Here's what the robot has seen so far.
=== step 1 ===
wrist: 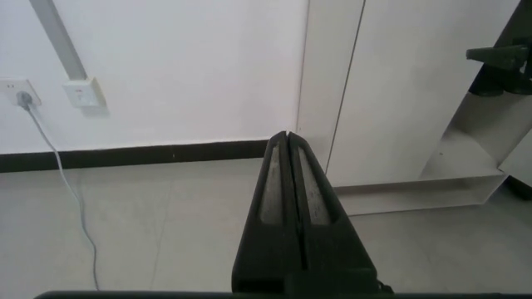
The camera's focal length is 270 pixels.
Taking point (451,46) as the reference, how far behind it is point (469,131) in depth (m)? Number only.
0.372
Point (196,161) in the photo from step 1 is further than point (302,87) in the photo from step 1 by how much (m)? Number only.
0.140
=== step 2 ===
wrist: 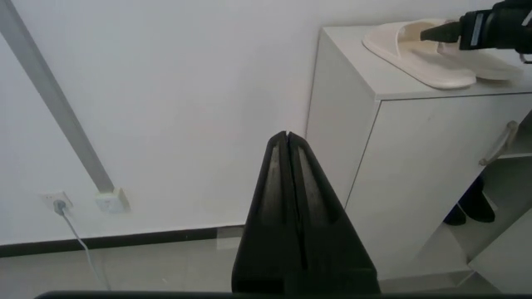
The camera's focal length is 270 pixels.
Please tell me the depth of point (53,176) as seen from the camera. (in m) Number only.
0.752
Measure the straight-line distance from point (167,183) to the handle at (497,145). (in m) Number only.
0.794
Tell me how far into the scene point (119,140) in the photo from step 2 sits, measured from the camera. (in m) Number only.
0.704
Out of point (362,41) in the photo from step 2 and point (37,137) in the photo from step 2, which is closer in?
point (362,41) in the photo from step 2
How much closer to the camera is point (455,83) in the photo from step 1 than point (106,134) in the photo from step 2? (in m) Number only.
0.169
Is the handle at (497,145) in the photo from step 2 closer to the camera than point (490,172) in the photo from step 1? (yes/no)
Yes.
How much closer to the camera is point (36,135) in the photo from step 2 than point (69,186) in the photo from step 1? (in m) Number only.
0.156
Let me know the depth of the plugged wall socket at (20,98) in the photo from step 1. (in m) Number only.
0.701
